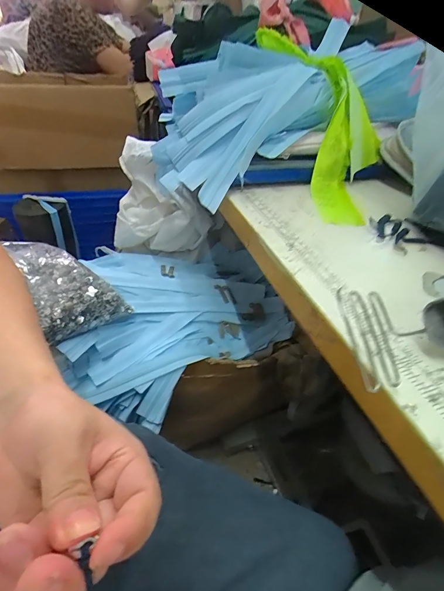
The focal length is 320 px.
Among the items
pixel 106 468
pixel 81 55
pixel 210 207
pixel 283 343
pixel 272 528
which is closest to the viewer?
pixel 106 468

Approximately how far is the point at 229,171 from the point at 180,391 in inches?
15.72

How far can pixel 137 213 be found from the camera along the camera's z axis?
0.62 m

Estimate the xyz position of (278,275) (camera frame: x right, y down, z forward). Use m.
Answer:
(0.061, -0.021, 0.352)

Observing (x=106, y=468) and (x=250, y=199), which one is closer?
(x=106, y=468)

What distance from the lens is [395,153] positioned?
45.7 cm

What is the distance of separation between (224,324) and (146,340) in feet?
0.48

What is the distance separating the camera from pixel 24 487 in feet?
0.64

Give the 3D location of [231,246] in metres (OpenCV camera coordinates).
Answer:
(0.020, -0.101, 0.665)

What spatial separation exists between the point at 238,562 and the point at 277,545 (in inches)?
1.82

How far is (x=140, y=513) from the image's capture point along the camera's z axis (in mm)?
160

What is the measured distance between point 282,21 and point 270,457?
954 millimetres

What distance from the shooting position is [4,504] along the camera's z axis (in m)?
0.19

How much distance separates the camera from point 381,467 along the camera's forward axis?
31.49 inches

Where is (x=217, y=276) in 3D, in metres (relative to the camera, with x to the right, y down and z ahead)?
(-0.010, -0.039, 0.657)

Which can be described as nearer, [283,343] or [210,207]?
[210,207]

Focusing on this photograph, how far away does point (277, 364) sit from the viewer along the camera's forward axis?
58.3 cm

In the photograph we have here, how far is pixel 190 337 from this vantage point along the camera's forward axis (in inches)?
23.35

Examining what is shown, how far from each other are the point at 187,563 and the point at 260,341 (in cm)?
39.0

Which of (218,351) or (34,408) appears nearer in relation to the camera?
(34,408)

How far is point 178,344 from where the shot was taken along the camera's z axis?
1.908ft

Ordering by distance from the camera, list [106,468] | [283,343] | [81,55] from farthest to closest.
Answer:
[81,55], [283,343], [106,468]

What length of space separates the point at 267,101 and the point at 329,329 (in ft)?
1.15
